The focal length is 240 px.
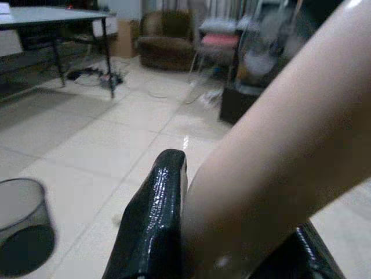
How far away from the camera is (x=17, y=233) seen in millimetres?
729

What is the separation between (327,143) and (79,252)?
38.29 inches

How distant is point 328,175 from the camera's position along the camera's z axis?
0.221 ft

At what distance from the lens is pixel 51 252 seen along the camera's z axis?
835 millimetres

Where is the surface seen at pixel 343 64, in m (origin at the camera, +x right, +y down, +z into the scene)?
(0.040, -0.019, 0.060)

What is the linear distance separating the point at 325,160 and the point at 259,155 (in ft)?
0.057

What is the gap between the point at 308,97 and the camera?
0.208ft

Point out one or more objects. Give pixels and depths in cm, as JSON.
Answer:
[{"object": "dustpan handle", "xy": [278, 169], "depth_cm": 6.8}]

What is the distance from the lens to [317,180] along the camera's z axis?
2.68 inches

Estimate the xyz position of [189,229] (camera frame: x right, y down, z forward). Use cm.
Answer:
(0.1, 2.7, 6.9)

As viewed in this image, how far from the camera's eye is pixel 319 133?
0.063 meters

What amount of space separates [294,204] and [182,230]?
3.5 centimetres

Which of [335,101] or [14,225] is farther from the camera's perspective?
[14,225]

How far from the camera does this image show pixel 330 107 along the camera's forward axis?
0.198ft

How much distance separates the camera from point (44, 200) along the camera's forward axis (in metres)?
0.775

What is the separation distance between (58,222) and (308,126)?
3.537 feet

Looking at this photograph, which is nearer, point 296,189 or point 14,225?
point 296,189
